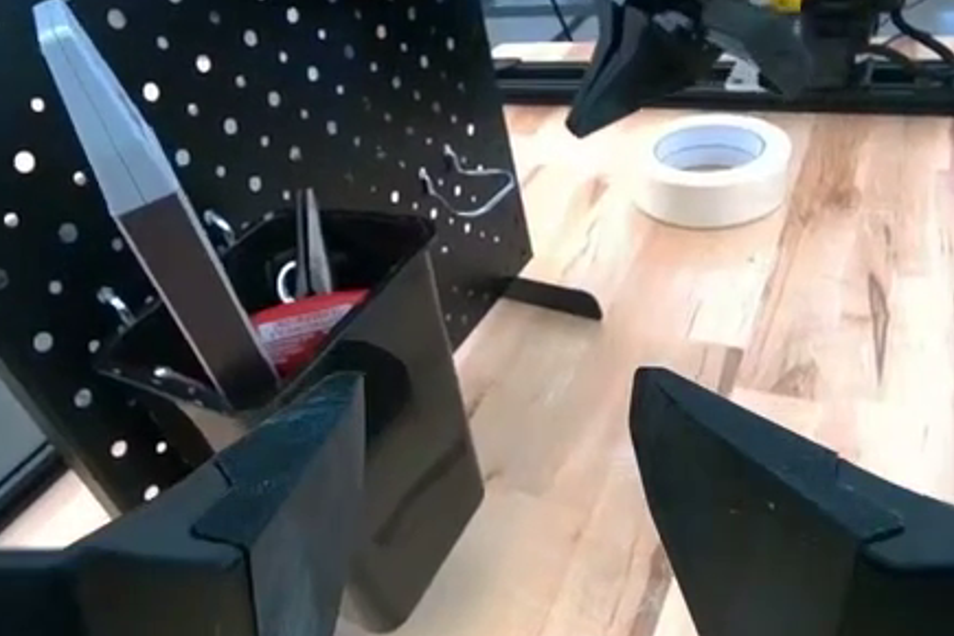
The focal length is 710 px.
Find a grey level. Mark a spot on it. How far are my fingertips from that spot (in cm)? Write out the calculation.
Where the fingertips would meet: at (503, 409), depth ≈ 11.0 cm
Grey level: at (137, 213), depth ≈ 15.9 cm
Ahead = object depth − fingertip depth = 15.9 − 11.0 = 4.9 cm
Right of the fingertips ≈ -7.7 cm
Down from the fingertips ≈ -3.5 cm
Distance = √(ahead² + right² + down²) = √(4.9² + (-7.7)² + (-3.5)²) = 9.8 cm
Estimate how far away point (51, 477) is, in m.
0.452
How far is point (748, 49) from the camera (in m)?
0.317
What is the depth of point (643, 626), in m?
0.301
